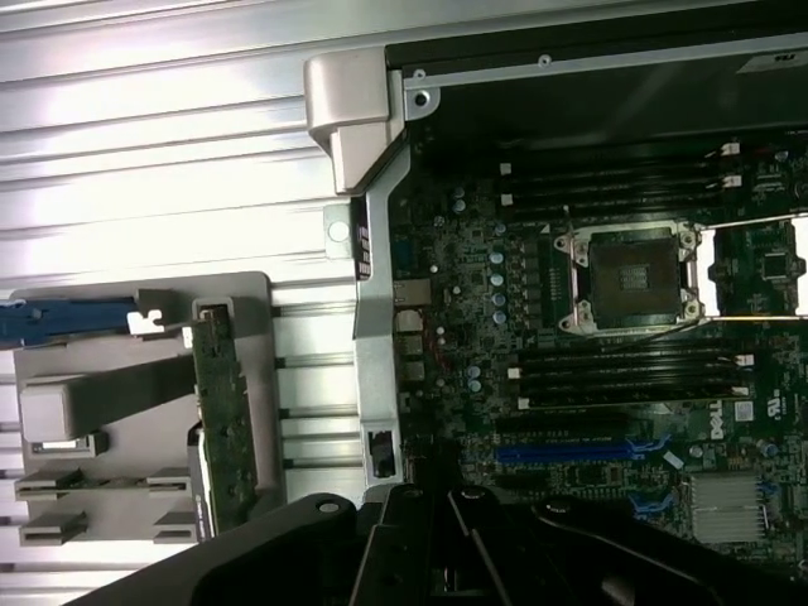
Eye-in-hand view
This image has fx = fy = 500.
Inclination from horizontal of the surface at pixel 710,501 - 2°
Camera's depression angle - 83°
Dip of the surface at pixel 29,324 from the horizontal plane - 85°
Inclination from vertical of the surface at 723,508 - 89°
